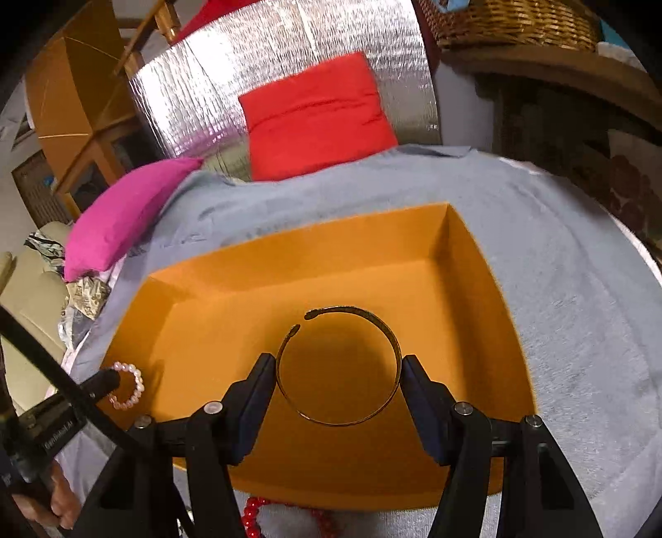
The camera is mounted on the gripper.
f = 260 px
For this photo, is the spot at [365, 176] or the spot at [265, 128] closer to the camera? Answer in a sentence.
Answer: The spot at [365, 176] is closer.
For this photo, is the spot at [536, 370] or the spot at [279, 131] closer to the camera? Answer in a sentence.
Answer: The spot at [536, 370] is closer.
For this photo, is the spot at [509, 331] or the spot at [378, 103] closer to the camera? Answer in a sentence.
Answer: The spot at [509, 331] is closer.
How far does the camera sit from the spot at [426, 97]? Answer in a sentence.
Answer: Its depth is about 0.595 metres.
